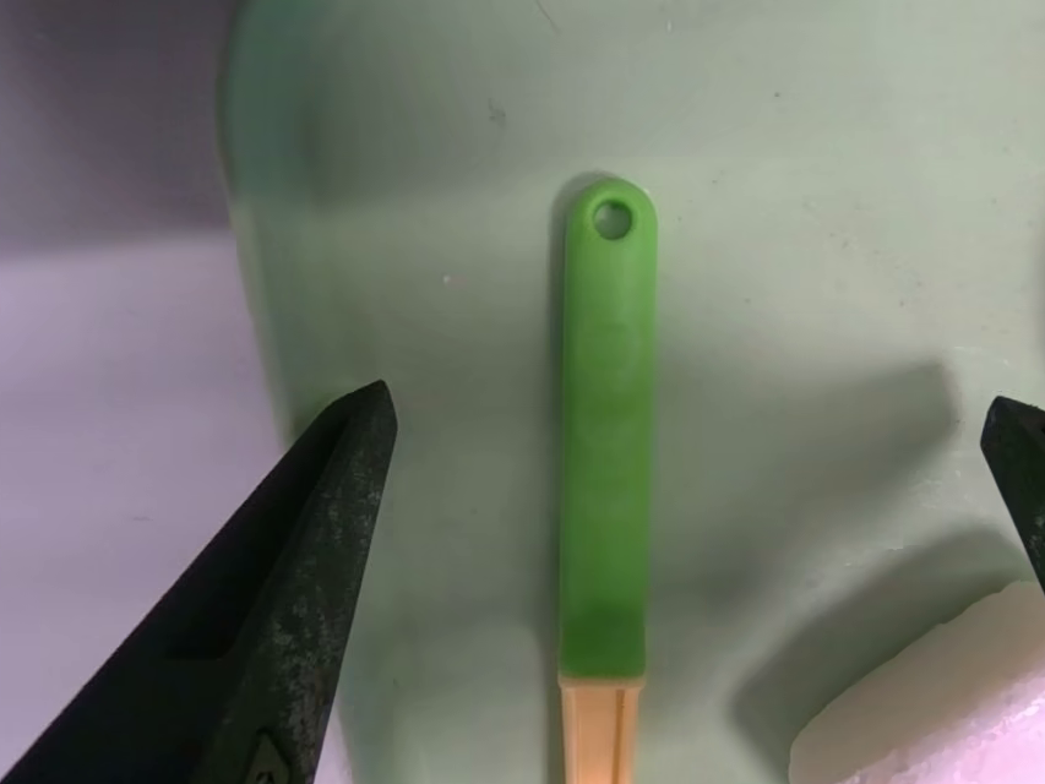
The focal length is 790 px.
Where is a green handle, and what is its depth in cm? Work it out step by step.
Pixel: (609, 261)
Edges: (602, 678), (611, 178)
Size in the image = √((611 − 602)² + (678 − 178)²) = 500 px
Actual size ≈ 8.1 cm
Depth = focal length × actual size ÷ size in the image = 790 × 8.1 ÷ 500 = 12.8 cm
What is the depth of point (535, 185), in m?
0.128
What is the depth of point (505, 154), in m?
0.127
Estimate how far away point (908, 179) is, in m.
0.131
